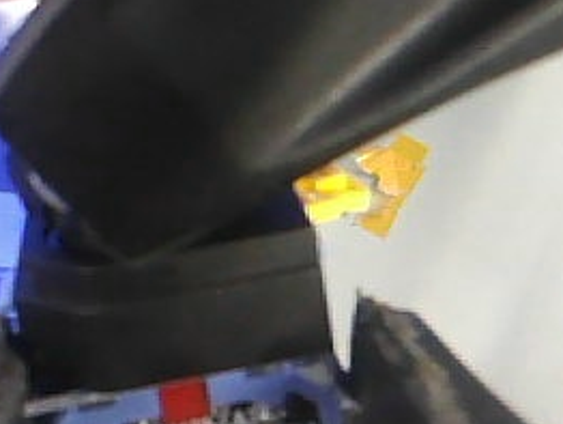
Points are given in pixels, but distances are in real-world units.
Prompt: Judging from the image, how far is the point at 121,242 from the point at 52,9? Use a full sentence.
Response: The distance of the point at 121,242 from the point at 52,9 is about 2.2 centimeters.

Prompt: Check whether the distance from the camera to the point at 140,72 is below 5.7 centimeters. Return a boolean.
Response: False

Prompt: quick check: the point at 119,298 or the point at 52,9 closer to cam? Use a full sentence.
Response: Of the point at 119,298 and the point at 52,9, the one in front from the camera's view is the point at 52,9.

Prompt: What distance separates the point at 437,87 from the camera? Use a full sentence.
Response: The range from the camera to the point at 437,87 is 8.7 centimeters.

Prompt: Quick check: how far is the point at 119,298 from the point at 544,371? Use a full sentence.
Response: distance from the point at 119,298 to the point at 544,371 is roughly 116.3 centimeters

